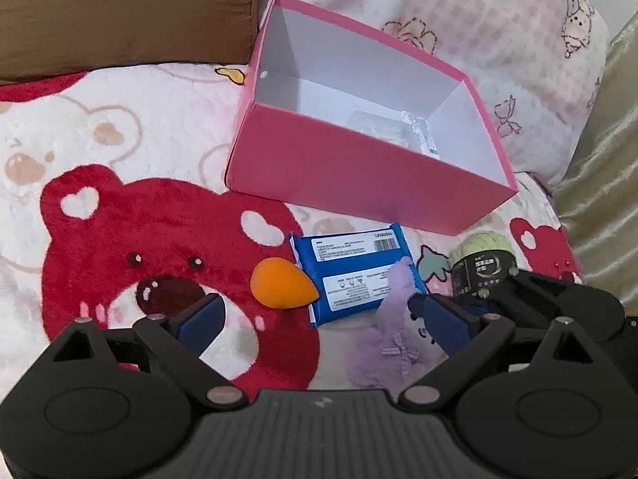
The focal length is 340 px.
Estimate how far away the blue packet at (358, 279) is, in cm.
32.3
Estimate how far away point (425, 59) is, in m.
0.407
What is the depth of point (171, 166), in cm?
29.9
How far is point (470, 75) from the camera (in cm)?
45.1
